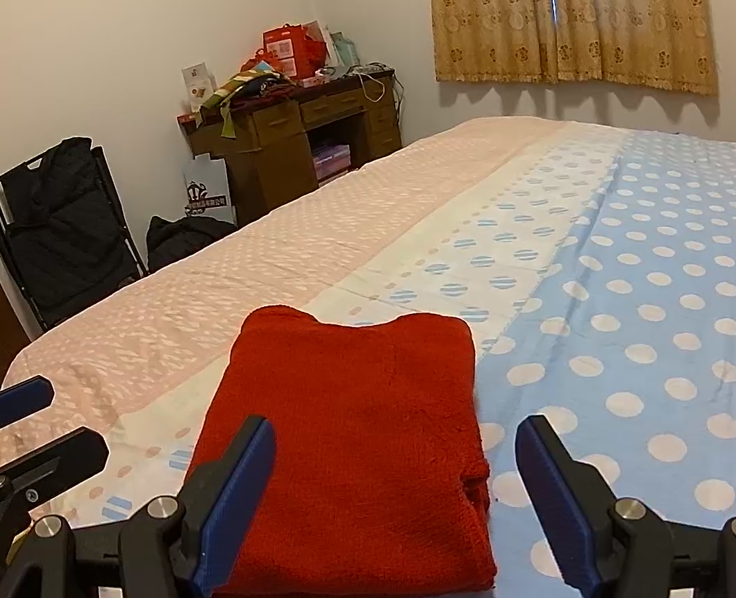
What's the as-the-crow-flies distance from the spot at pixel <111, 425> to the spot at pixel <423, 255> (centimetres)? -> I'd say 41.2 centimetres.
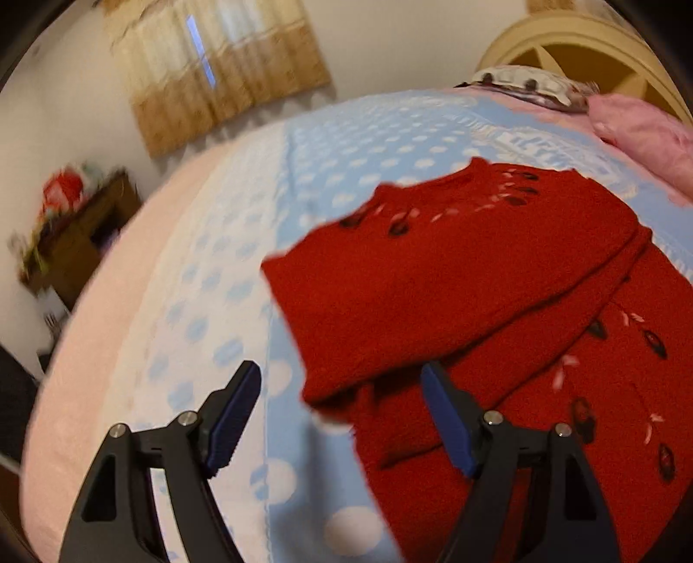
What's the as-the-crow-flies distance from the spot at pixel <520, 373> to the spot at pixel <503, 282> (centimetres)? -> I'd say 6.7 centimetres.
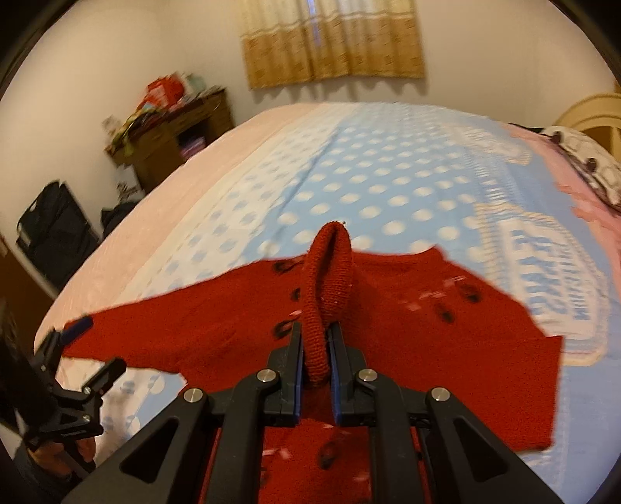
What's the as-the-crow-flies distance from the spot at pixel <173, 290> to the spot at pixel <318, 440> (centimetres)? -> I'd say 30.2 centimetres.
